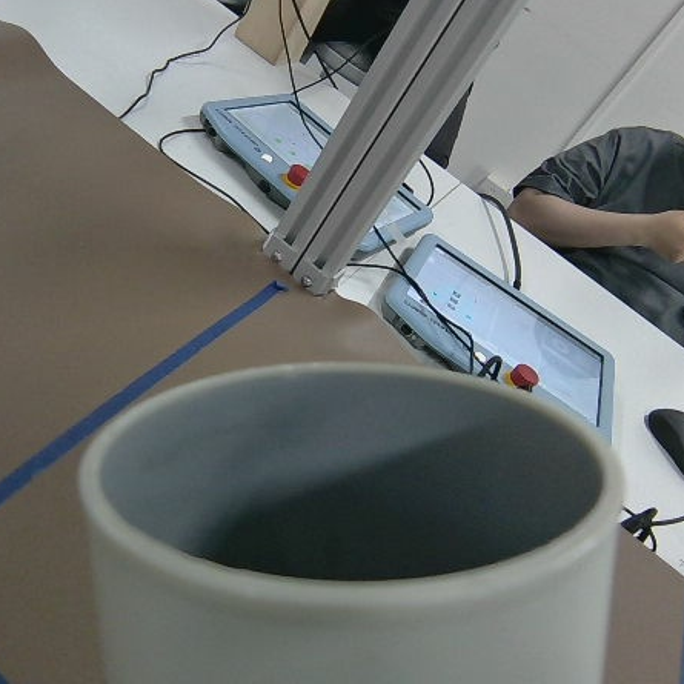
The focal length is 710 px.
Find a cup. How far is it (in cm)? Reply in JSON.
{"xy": [329, 523], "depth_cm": 15.8}
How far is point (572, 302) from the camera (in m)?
1.09
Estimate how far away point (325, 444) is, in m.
0.15
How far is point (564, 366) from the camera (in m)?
0.87
